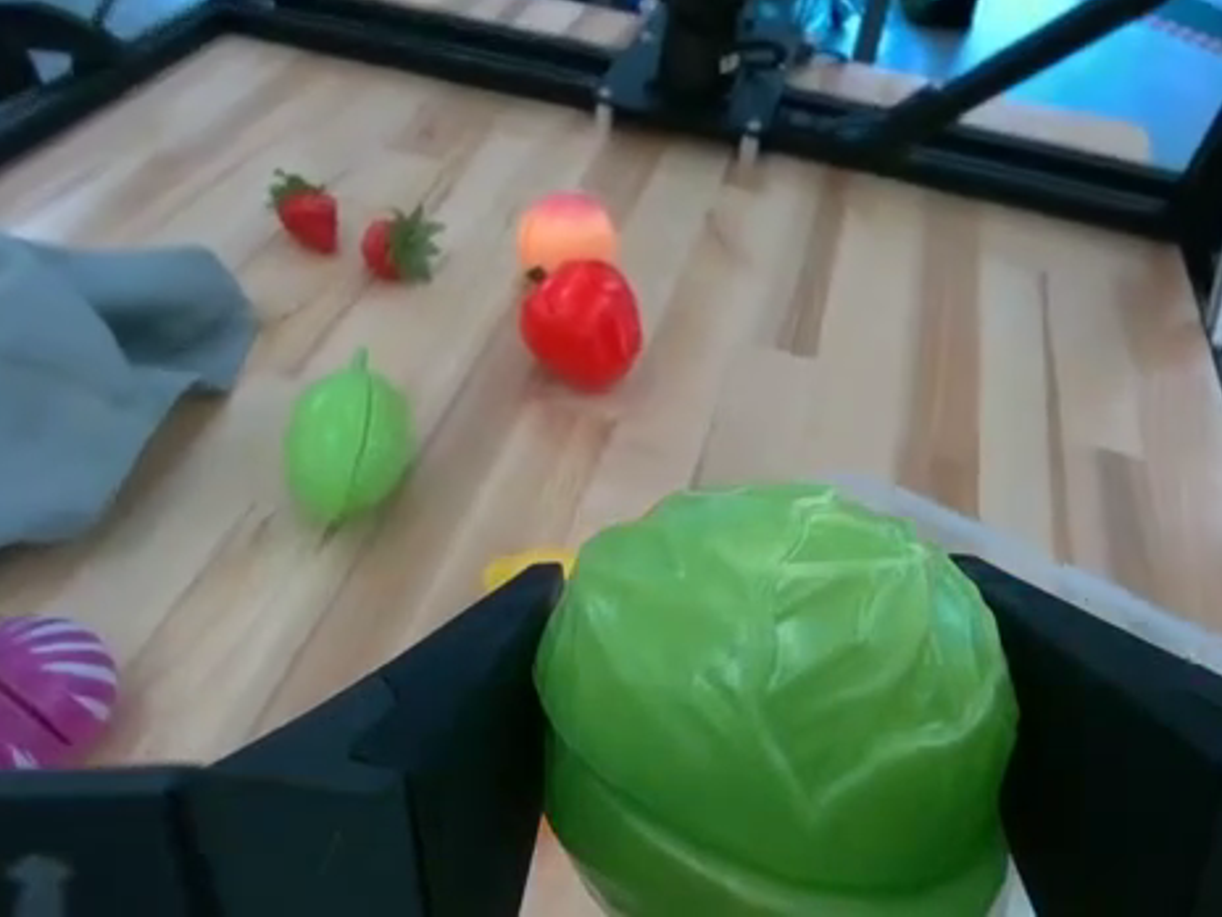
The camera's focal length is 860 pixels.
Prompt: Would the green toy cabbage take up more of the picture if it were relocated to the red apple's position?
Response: no

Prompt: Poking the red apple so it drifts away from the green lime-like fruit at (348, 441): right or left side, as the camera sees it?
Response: left

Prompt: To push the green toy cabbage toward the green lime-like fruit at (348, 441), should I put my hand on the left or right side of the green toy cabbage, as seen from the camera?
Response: right

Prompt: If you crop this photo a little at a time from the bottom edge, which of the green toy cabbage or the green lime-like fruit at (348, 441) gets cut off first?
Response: the green toy cabbage

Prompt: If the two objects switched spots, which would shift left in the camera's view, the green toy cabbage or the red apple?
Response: the green toy cabbage

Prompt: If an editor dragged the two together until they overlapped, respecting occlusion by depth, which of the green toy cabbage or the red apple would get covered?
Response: the red apple

